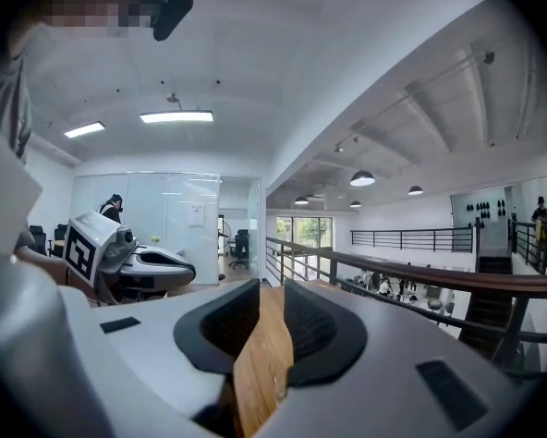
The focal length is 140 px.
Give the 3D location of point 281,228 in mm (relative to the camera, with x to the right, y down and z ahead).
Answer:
(323, 400, 5709)

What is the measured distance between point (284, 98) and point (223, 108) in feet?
4.176

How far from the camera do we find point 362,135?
2859 mm

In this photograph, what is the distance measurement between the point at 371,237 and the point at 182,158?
8.298 metres

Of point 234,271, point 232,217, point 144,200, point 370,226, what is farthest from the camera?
point 370,226

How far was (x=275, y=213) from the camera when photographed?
5590 millimetres

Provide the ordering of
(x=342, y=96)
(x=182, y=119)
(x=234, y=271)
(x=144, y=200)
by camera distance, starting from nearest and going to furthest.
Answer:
(x=342, y=96), (x=182, y=119), (x=144, y=200), (x=234, y=271)

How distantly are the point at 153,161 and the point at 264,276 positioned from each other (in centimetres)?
367.2

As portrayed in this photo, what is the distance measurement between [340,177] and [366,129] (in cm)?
298.0

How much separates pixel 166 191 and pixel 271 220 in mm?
3837

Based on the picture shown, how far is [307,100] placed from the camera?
139.1 cm

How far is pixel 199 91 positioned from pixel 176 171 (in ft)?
5.519

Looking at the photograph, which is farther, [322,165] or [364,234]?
[364,234]

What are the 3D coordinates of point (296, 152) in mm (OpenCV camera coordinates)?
(309, -898, 1772)

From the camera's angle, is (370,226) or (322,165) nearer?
(322,165)

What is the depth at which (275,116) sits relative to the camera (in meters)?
2.609

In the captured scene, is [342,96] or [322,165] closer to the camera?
[342,96]

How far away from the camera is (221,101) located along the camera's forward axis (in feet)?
6.889

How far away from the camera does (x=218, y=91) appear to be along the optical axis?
74.09 inches

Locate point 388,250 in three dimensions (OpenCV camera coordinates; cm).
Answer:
(538.2, 153.4, 540.2)

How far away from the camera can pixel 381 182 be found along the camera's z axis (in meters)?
5.211

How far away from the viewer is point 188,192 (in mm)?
2691

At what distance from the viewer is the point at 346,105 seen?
84.3cm
